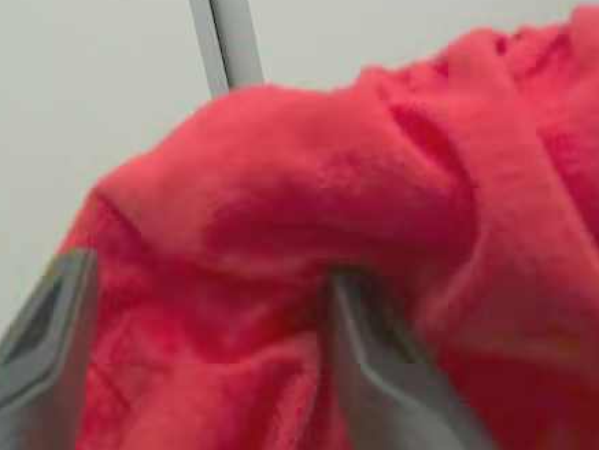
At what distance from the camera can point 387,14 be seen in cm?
87.7

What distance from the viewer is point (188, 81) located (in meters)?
0.69

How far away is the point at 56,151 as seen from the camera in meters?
0.60

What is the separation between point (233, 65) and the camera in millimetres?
732

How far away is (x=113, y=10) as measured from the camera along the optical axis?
2.039ft

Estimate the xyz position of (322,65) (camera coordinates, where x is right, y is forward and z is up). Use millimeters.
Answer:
(28, 815, 192)

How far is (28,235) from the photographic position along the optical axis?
594 mm

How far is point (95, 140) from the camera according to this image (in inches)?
24.65

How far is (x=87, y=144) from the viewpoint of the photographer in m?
0.62

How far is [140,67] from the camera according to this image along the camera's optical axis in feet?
2.13
